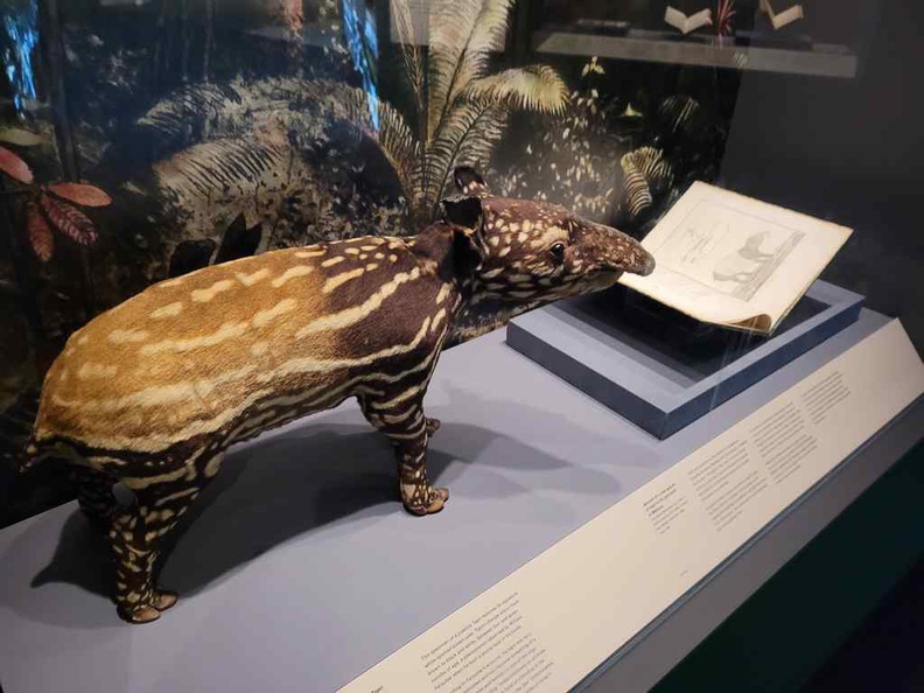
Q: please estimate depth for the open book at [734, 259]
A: approximately 140.2cm
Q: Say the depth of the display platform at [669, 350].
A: approximately 130.4cm
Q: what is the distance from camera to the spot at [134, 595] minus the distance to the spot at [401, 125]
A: approximately -25.8cm
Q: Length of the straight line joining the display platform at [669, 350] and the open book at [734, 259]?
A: approximately 21.3cm
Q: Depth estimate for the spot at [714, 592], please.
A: approximately 103.4cm
